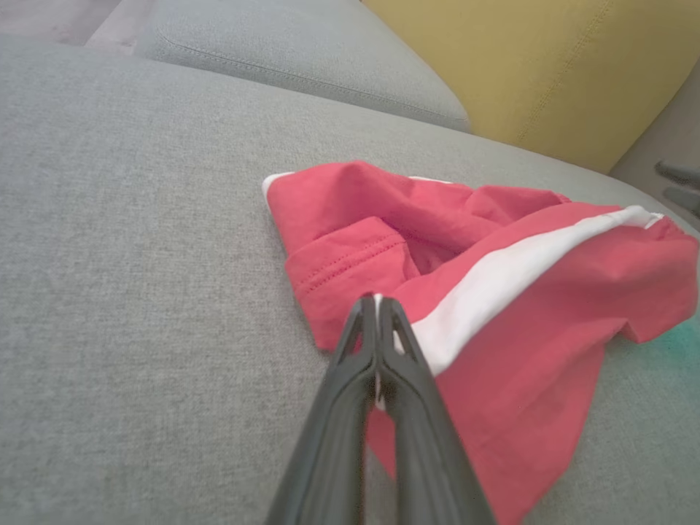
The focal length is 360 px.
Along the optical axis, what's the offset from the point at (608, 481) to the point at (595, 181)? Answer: The front-to-back separation from the point at (608, 481) back to the point at (595, 181) is 32.6 cm.
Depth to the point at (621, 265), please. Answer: The image puts the point at (621, 265) at a depth of 17.8 cm.
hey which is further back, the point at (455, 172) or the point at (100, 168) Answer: From the camera's viewpoint, the farther of the point at (455, 172) and the point at (100, 168) is the point at (455, 172).
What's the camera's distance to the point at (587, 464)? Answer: In camera coordinates, the point at (587, 464) has a depth of 15.7 cm.
